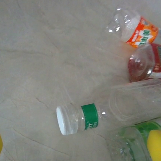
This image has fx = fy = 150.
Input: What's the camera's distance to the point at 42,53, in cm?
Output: 25 centimeters.
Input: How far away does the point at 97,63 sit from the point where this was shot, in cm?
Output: 27 centimeters.
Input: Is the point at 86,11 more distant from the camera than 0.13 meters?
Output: Yes.
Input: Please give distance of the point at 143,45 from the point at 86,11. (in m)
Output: 0.14 meters.
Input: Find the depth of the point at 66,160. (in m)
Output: 0.20 meters.
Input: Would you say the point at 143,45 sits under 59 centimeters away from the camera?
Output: Yes.
